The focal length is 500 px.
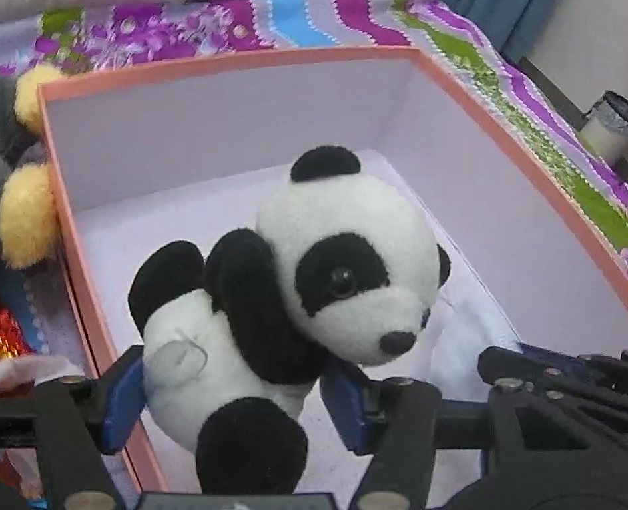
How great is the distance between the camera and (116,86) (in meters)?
0.277

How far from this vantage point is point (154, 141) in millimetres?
329

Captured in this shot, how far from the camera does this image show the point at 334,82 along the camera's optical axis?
0.381 metres

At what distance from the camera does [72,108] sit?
0.884ft

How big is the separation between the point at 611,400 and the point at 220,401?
0.462 ft

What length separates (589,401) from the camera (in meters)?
0.161

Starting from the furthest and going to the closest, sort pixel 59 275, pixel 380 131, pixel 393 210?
pixel 380 131, pixel 59 275, pixel 393 210

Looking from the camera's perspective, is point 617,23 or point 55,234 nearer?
point 55,234

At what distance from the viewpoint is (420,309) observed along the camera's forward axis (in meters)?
0.119

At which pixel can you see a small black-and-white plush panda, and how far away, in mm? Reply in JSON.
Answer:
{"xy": [306, 283], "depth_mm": 117}

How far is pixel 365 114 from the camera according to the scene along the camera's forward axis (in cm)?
43.0

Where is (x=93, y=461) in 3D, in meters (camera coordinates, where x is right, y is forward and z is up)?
(-0.033, 0.068, -0.033)

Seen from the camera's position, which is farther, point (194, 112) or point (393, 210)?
point (194, 112)

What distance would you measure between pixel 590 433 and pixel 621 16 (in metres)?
2.302

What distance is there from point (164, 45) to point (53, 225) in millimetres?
299

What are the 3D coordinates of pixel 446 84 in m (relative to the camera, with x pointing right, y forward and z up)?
(0.112, 0.384, 0.137)

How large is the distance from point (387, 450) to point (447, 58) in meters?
0.667

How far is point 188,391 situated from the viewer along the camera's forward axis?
0.122 metres
